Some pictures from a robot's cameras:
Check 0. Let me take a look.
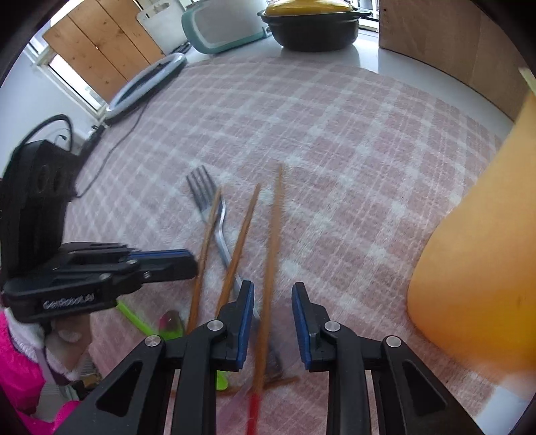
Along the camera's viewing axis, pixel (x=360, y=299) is 12 centimeters out.
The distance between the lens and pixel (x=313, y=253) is 14 centimeters.
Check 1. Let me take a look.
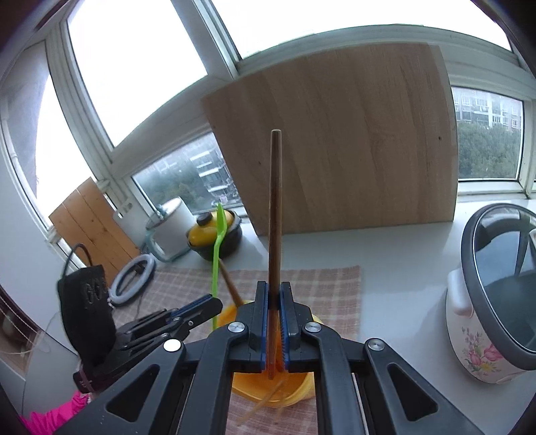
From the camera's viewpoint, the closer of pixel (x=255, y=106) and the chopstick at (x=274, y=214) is the chopstick at (x=274, y=214).
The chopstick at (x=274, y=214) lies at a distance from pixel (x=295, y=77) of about 36 centimeters.
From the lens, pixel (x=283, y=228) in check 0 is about 15 centimeters away.
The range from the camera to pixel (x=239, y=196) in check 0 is 17 centimeters.
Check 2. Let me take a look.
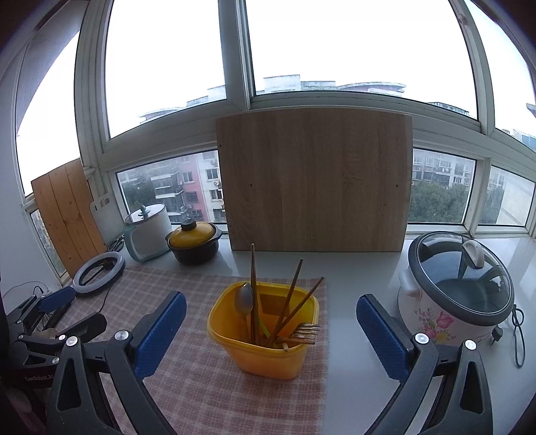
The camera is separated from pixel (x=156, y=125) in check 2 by 56 centimeters.
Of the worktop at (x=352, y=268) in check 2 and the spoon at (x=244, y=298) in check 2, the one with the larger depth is the worktop.
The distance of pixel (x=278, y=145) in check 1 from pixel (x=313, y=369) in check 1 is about 11 centimeters.
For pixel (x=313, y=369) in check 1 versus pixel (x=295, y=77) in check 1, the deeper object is pixel (x=295, y=77) in check 1.
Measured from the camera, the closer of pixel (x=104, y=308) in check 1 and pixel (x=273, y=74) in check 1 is pixel (x=104, y=308) in check 1.
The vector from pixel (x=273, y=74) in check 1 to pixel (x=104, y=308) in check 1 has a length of 46 centimeters.
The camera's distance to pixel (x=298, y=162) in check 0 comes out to 16 centimeters.
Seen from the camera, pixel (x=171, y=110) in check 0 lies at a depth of 26 centimeters.
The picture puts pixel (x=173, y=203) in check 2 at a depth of 78 centimeters.
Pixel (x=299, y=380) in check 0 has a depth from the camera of 11 centimeters.
